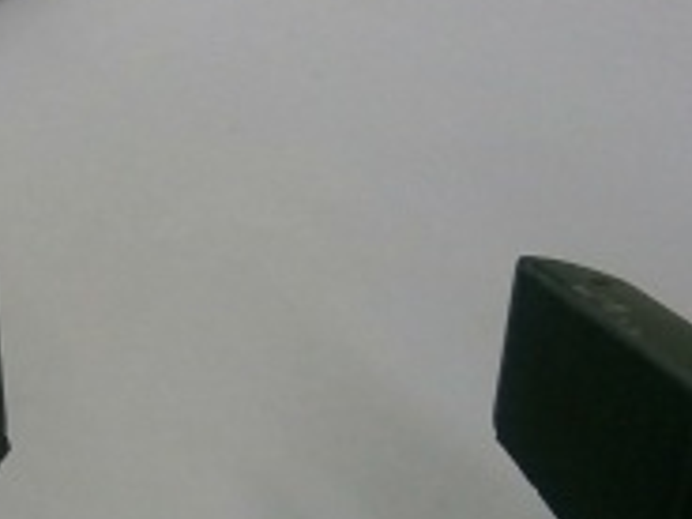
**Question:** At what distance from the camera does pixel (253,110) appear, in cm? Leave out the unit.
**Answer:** 27.7

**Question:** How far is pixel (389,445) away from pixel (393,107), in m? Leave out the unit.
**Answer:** 0.120

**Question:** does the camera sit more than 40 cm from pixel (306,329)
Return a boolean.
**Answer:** false

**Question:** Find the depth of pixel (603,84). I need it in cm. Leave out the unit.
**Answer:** 25.6

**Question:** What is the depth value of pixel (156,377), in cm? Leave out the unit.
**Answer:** 20.8

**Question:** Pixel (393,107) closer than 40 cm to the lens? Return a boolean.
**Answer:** true

